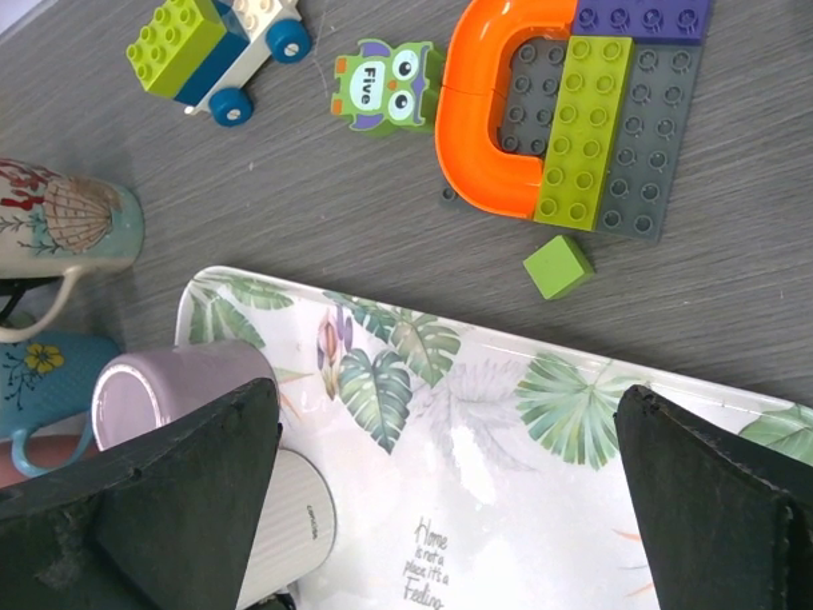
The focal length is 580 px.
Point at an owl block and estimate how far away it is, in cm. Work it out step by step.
Position in the image: (387, 76)
Edge pixels: (385, 134), (389, 46)
Size in the image = √((389 - 385)² + (134 - 46)²) = 88 px
Actual size ≈ 5.1 cm
Distance = focal length · actual size / size in the image = 580 · 5.1 / 88 = 33.6 cm
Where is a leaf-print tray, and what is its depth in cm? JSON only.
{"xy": [446, 417], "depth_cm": 35.1}
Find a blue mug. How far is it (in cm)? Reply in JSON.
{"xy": [14, 386], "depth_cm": 40.3}
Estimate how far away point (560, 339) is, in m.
0.324
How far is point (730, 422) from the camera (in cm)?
28.2
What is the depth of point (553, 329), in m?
0.326
